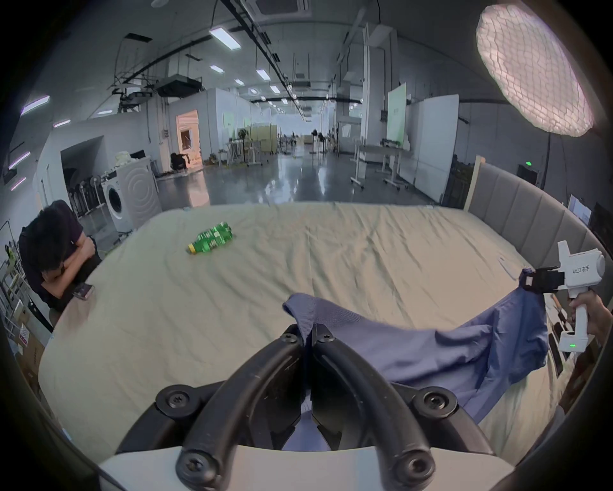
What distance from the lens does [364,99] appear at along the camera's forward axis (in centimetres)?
429.1

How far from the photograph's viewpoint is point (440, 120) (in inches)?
74.14

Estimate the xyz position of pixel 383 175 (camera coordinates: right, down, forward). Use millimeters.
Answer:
(1795, -1647, 3824)

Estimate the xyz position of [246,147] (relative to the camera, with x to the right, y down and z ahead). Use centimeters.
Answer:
(-187.8, -311.9, 499.6)

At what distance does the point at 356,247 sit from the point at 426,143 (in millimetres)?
3264

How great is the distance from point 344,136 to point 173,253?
6.908m

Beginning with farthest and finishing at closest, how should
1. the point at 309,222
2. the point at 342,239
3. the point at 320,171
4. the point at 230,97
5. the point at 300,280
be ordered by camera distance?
the point at 230,97 > the point at 320,171 > the point at 309,222 > the point at 342,239 > the point at 300,280

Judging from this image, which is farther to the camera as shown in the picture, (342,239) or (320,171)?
(320,171)

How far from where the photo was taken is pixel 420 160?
270.9 centimetres

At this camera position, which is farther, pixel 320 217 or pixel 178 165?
pixel 178 165

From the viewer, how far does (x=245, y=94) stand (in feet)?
16.887

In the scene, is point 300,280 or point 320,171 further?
point 320,171

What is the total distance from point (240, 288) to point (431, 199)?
3.235 metres

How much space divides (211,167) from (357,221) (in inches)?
242.49

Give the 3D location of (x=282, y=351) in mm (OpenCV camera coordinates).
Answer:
(-11, 49, 75)

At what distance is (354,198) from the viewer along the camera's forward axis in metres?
2.467

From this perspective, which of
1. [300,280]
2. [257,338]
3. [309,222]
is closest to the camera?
[257,338]

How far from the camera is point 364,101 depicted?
14.109 ft

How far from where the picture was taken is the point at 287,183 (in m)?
3.142

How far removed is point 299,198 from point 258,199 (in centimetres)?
60.4

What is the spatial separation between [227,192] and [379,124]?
4787 millimetres

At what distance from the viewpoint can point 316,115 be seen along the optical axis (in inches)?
221.36

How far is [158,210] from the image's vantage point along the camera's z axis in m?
1.940
